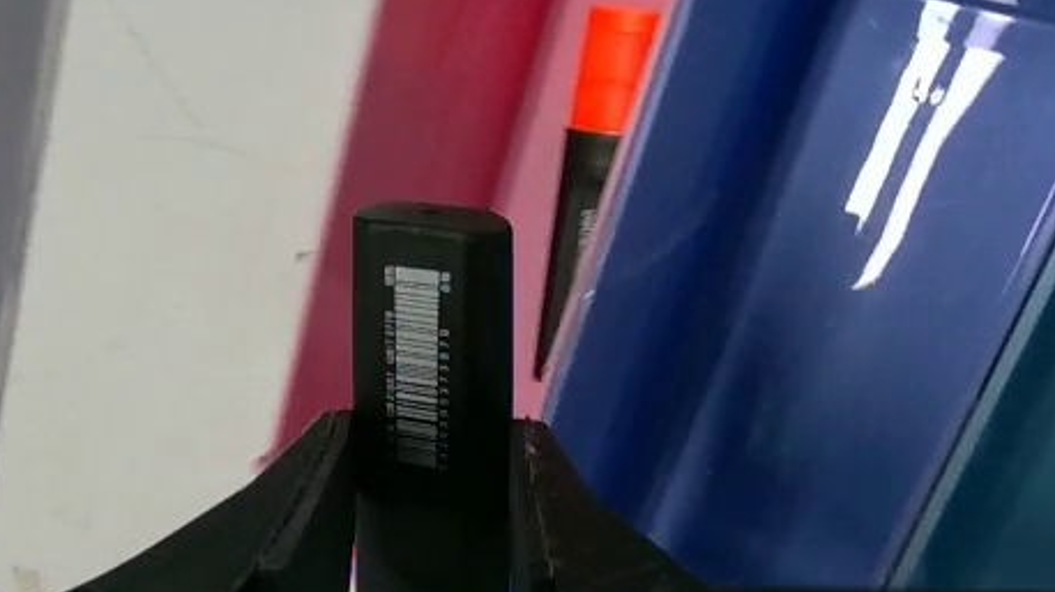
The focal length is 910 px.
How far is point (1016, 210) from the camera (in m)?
0.201
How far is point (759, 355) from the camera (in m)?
0.237
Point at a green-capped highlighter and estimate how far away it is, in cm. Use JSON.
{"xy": [431, 268], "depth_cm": 12.5}
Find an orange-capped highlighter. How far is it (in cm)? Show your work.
Pixel: (620, 33)
Edge pixels: (541, 308), (626, 11)
Size in pixels = √((626 − 541)² + (308 − 11)²) = 309 px
Actual size ≈ 8.1 cm
Depth = focal length × actual size ÷ size in pixels = 910 × 8.1 ÷ 309 = 23.9 cm
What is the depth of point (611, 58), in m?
0.231
